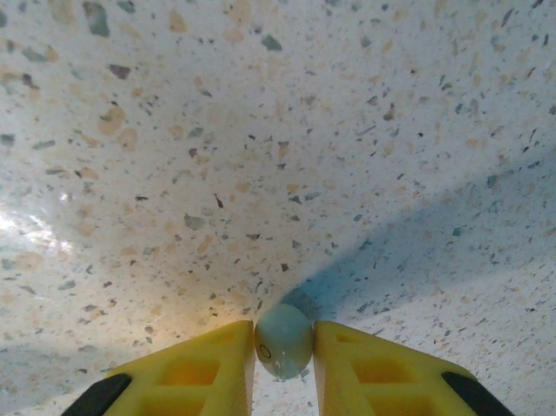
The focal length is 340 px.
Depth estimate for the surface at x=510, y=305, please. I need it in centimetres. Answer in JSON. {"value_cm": 13}
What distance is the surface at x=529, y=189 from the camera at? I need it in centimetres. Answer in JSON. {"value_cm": 10}
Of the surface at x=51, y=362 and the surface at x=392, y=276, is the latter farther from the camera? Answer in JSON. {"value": true}
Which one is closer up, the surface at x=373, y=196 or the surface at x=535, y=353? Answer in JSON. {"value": "surface at x=373, y=196"}
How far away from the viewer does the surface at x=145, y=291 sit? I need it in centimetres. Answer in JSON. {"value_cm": 8}
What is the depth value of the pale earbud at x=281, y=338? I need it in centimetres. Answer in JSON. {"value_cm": 8}
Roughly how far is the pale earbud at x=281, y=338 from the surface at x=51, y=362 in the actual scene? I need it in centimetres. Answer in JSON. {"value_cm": 6}
